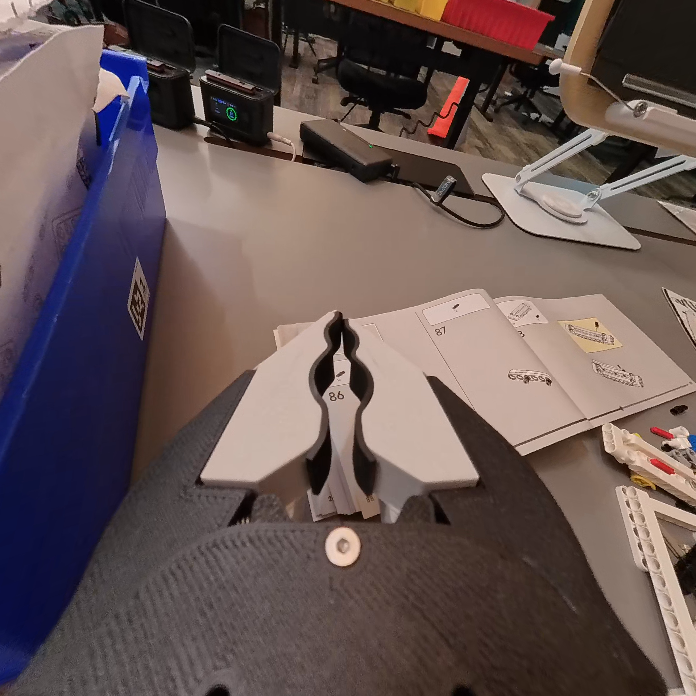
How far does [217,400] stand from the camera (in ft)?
0.280

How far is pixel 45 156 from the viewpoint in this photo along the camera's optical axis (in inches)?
3.31

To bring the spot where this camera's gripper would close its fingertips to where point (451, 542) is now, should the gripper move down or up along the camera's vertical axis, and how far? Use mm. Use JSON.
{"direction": "down", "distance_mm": 48}

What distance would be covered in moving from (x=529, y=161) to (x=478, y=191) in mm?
3380

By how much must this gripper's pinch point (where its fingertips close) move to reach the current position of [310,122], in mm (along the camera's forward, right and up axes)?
(250, -51, 297)

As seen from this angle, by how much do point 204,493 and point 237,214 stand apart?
0.935ft

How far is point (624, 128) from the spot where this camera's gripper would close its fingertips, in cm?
37.4

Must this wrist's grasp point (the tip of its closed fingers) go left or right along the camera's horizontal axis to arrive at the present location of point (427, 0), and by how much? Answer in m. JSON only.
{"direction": "right", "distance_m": 0.302}

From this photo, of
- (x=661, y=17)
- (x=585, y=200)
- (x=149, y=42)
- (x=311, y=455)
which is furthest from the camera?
(x=585, y=200)

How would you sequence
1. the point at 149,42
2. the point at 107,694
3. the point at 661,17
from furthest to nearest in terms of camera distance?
the point at 149,42
the point at 661,17
the point at 107,694

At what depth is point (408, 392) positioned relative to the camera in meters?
0.089

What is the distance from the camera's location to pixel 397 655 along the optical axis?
39mm

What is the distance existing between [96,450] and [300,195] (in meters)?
0.309

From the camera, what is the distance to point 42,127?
0.268ft

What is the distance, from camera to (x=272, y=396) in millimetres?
87

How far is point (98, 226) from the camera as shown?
10.7cm

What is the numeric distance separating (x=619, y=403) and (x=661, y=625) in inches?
5.46

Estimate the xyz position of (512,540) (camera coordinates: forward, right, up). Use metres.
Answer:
(0.055, 0.031, -0.036)

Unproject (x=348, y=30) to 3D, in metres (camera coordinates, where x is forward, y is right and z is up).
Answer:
(1.234, 0.001, 1.341)

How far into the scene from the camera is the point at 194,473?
6.6 cm

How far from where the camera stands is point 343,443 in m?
0.175

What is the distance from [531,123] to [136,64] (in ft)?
17.411

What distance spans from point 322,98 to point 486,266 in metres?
3.251

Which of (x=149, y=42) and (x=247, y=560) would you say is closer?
(x=247, y=560)

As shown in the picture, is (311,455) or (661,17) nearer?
(311,455)

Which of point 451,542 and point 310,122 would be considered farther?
point 310,122

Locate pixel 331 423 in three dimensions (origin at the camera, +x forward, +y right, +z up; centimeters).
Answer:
(17.8, -1.0, -4.6)
